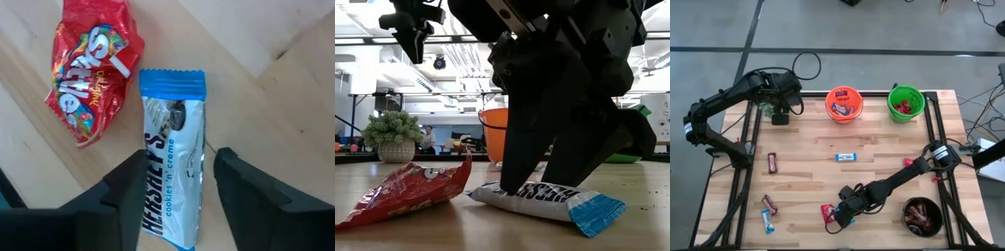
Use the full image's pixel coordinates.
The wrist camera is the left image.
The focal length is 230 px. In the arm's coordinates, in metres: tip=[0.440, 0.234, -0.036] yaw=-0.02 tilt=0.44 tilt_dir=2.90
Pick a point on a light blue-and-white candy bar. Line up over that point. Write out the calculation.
Light blue-and-white candy bar: at (170, 132)
Spot straight below the gripper: (187, 162)
Offset right in the picture ≈ -0.003 m
Offset up in the picture ≈ 0.018 m
Picture right, in the arm's axes = (cos(yaw), sin(yaw)) = (cos(-0.02), sin(-0.02)) = (1.000, -0.020)
Picture up, in the arm's axes = (-sin(yaw), cos(yaw)) = (0.020, 1.000)
Move = offset right * picture right + offset up * picture up = -0.003 * (1.000, -0.020) + 0.018 * (0.020, 1.000) = (-0.003, 0.018) m
Target = tip + move = (0.440, 0.234) + (-0.003, 0.018) = (0.437, 0.252) m
Distance to move = sqrt((-0.003)^2 + 0.018^2) = 0.018 m
Lined up already (within 0.02 m)? 0.018 < 0.02, so yes
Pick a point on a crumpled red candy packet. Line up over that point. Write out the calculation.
Crumpled red candy packet: at (89, 70)
Spot straight below the gripper: (187, 162)
Offset right in the picture ≈ -0.038 m
Offset up in the picture ≈ 0.043 m
Picture right, in the arm's axes = (cos(yaw), sin(yaw)) = (cos(-0.02), sin(-0.02)) = (1.000, -0.020)
Picture up, in the arm's axes = (-sin(yaw), cos(yaw)) = (0.020, 1.000)
Move = offset right * picture right + offset up * picture up = -0.038 * (1.000, -0.020) + 0.043 * (0.020, 1.000) = (-0.037, 0.044) m
Target = tip + move = (0.440, 0.234) + (-0.037, 0.044) = (0.403, 0.278) m
Distance to move = sqrt((-0.037)^2 + 0.044^2) = 0.057 m
Lined up already (within 0.02 m)? 0.057 >= 0.02, so no
